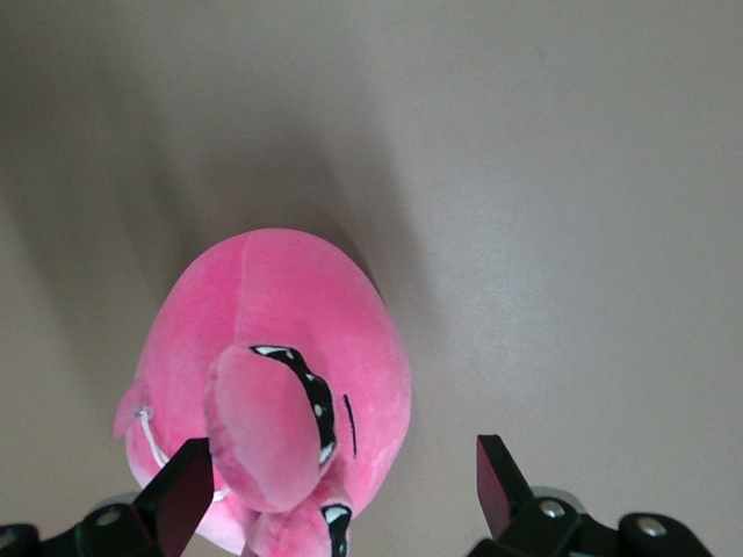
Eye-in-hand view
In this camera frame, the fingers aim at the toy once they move up.
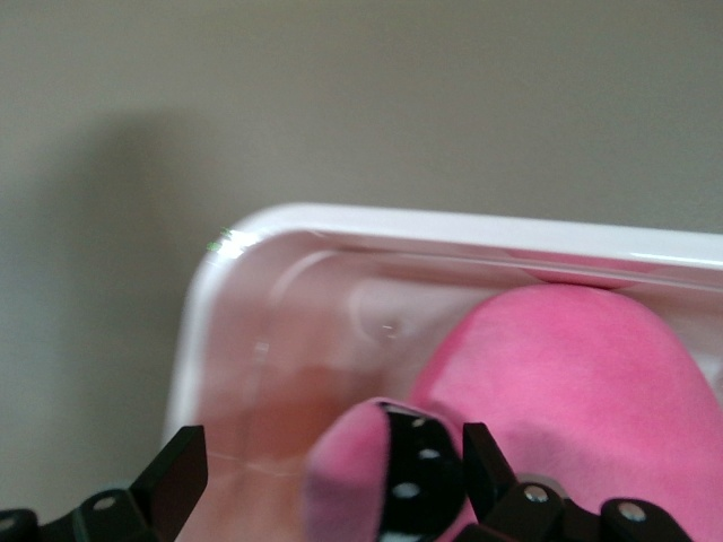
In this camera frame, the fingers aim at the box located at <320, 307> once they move up.
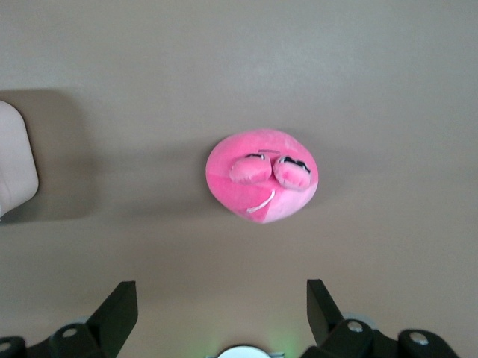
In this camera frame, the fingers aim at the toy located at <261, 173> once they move up.
